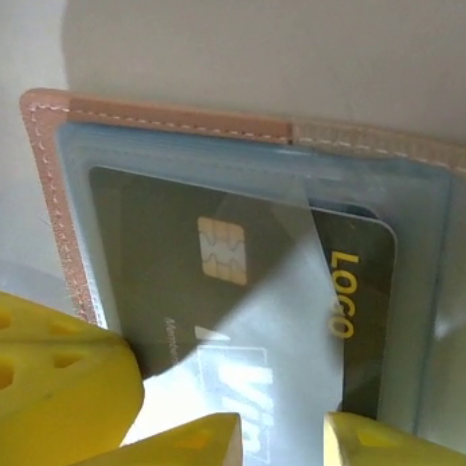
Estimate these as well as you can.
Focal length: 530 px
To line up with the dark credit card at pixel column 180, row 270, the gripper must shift left.
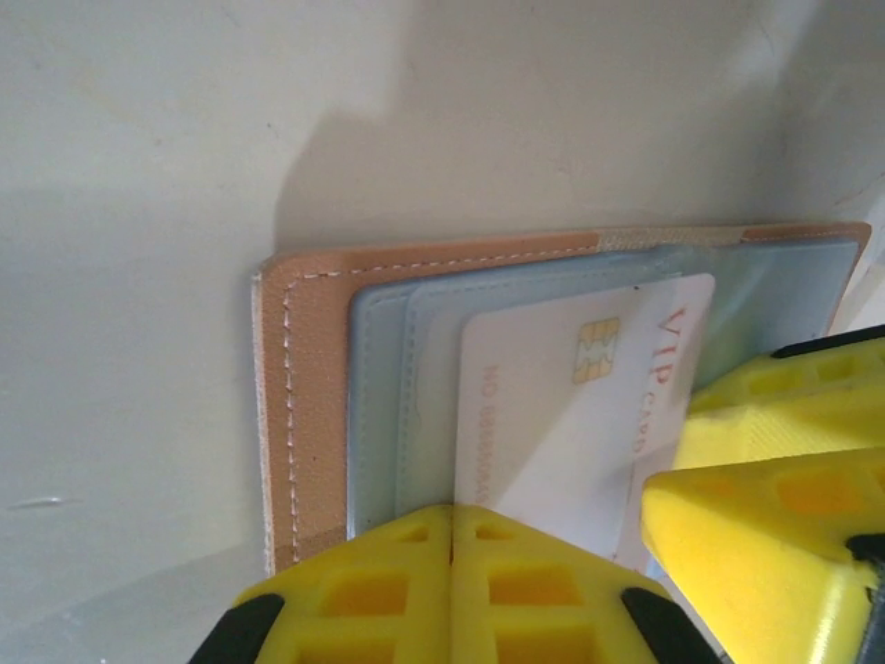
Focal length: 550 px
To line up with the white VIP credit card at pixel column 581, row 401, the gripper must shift right.
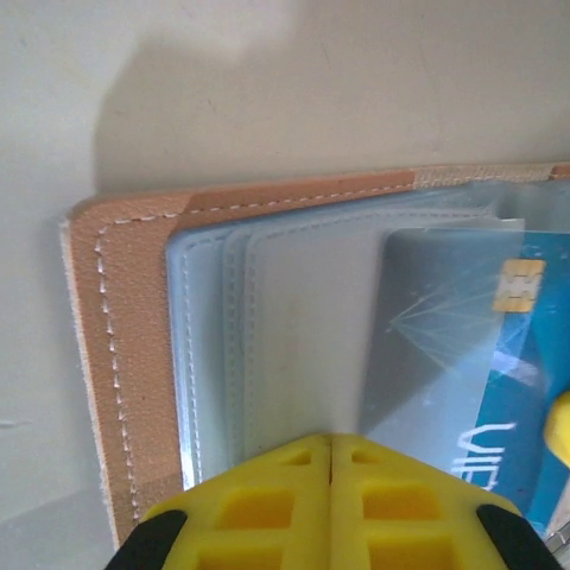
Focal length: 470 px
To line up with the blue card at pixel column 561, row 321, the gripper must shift right.
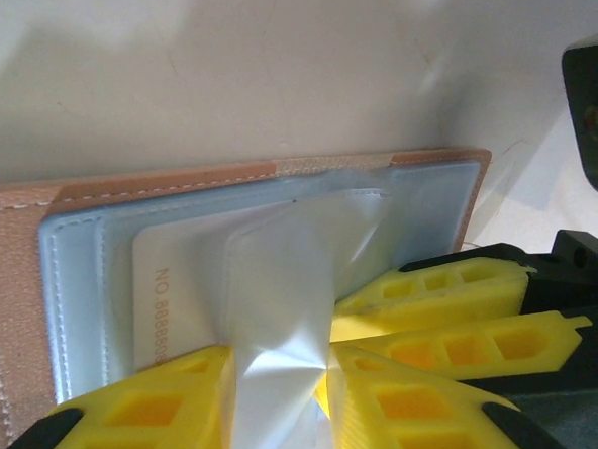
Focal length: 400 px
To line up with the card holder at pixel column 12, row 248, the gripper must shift left.
